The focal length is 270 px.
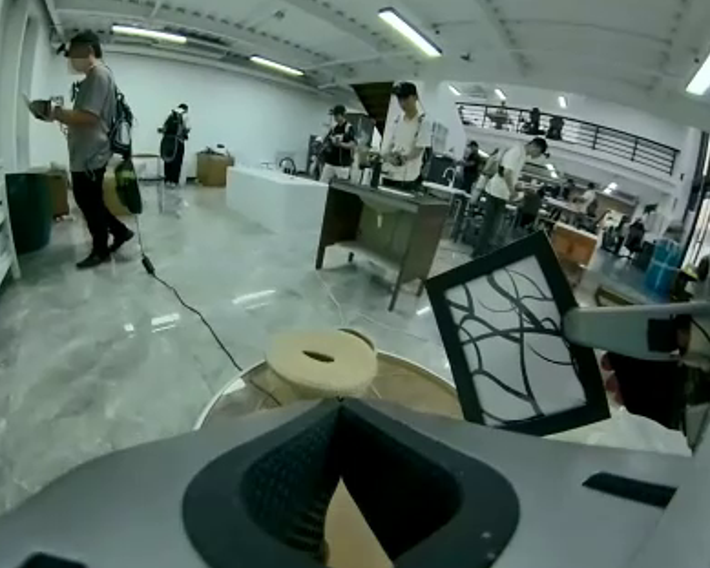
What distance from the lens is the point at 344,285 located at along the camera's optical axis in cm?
216.5

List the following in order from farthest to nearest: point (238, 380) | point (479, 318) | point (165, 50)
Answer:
point (165, 50) > point (238, 380) > point (479, 318)

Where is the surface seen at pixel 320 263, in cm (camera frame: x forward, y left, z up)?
(232.1, 29.4, 17.1)

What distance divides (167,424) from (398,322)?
1.412m

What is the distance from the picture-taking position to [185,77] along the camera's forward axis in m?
4.039

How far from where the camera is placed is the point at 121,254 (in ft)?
5.959

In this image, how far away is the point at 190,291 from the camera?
1617mm

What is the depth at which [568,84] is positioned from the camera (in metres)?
2.975

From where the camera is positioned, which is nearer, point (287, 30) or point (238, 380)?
point (238, 380)

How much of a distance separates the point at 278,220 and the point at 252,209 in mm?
573

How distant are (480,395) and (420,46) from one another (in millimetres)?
4236

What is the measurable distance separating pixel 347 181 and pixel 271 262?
0.946 m

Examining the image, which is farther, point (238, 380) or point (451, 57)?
point (451, 57)

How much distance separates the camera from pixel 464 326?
9.16 inches

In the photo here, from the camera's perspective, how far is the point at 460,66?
375.7 cm

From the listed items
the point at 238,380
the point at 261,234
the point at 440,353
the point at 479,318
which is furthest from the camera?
the point at 261,234

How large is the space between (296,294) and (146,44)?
5.561 meters

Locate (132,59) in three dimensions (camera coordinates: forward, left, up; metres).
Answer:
(3.198, 4.058, 4.109)

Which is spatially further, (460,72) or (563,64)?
(460,72)

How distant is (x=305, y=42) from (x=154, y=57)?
2.952 metres

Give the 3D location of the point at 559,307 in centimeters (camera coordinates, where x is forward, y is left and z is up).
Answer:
(19.1, -16.0, -2.0)

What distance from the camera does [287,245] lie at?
272.9 cm

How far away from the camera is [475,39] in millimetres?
2793
